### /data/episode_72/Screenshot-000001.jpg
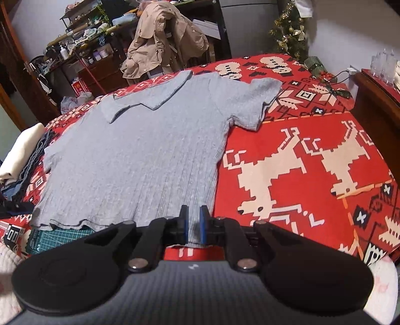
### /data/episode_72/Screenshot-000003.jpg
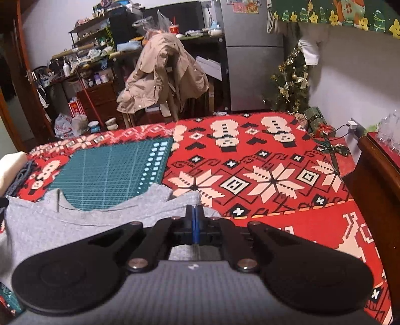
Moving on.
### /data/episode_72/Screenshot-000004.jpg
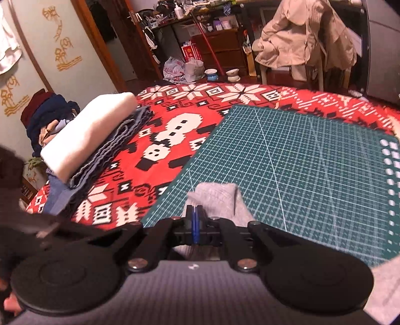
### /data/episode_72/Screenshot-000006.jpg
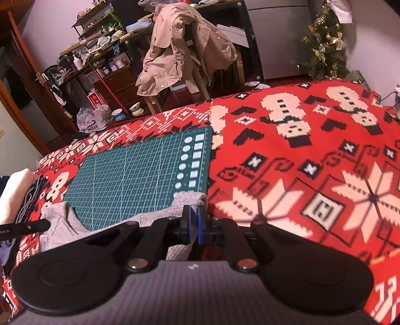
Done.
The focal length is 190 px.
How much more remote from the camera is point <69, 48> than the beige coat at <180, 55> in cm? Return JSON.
{"estimate_cm": 62.9}
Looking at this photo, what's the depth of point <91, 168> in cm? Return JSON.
{"estimate_cm": 33.5}
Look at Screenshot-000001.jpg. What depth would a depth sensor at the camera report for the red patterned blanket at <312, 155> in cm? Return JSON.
{"estimate_cm": 19.9}
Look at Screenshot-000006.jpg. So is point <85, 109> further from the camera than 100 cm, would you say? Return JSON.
{"estimate": true}
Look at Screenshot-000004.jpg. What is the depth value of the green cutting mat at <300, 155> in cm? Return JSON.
{"estimate_cm": 19.3}
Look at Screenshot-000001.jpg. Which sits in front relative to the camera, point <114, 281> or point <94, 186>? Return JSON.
{"estimate": "point <114, 281>"}
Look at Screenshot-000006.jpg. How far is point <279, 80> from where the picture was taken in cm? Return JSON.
{"estimate_cm": 124.7}
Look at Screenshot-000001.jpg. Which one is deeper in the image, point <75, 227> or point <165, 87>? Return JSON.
{"estimate": "point <165, 87>"}
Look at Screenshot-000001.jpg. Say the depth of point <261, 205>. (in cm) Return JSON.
{"estimate_cm": 18.2}
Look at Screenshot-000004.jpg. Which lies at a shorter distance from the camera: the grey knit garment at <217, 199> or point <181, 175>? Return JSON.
{"estimate": "grey knit garment at <217, 199>"}
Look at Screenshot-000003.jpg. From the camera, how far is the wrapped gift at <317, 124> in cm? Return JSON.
{"estimate_cm": 91.0}
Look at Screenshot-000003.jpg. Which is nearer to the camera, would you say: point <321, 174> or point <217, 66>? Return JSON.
{"estimate": "point <321, 174>"}
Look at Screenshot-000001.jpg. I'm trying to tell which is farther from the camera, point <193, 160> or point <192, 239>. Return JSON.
{"estimate": "point <193, 160>"}
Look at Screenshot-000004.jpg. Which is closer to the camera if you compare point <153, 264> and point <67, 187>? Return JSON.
{"estimate": "point <153, 264>"}
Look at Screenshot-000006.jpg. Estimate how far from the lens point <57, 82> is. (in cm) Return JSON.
{"estimate_cm": 159.6}
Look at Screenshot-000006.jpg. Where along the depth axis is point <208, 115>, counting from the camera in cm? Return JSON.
{"estimate_cm": 30.9}
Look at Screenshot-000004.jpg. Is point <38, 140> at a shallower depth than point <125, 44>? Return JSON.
{"estimate": true}
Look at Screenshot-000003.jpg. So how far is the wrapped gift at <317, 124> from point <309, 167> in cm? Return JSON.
{"estimate_cm": 87.0}
